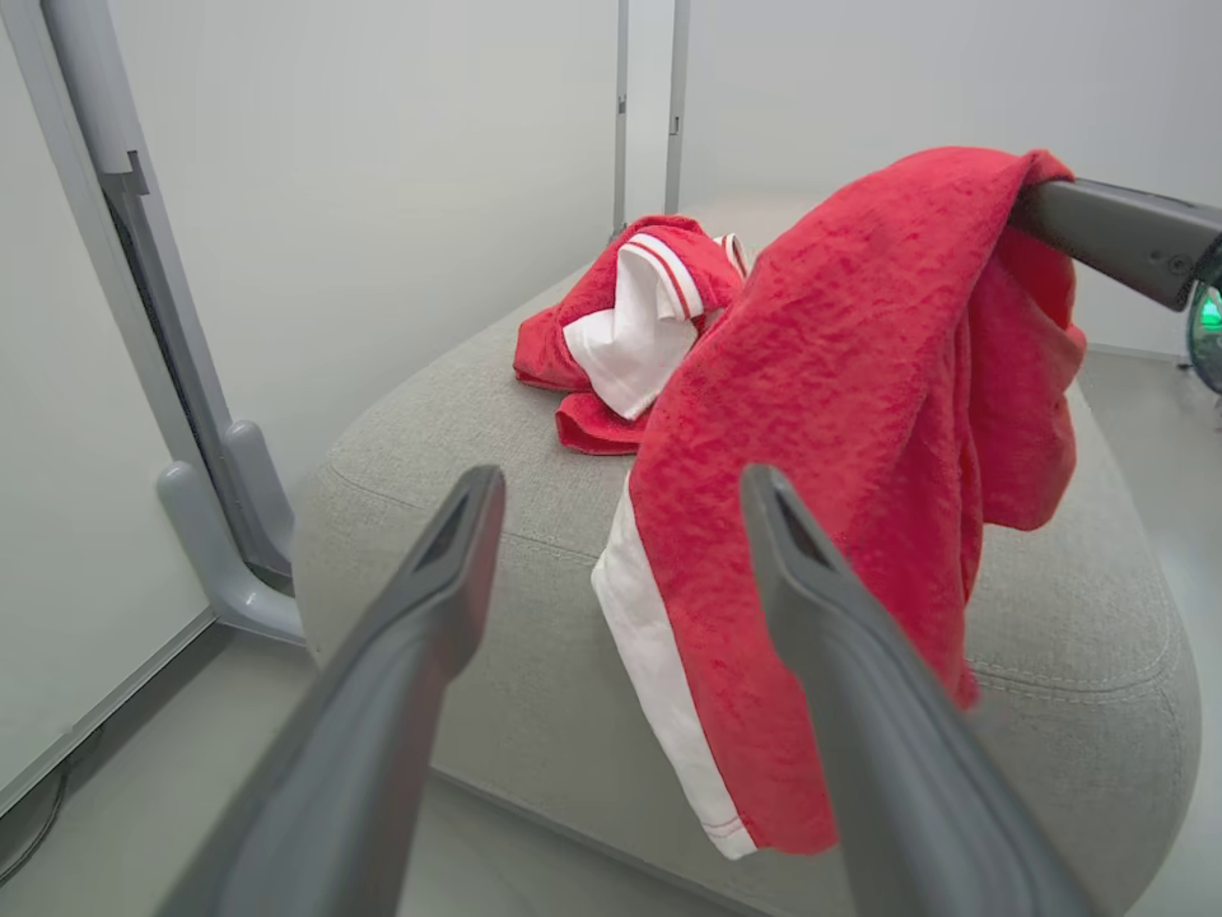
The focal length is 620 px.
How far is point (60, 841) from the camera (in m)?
0.50
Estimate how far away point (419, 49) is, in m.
0.76
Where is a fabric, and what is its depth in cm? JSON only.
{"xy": [877, 377], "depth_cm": 18.8}
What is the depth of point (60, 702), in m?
0.50
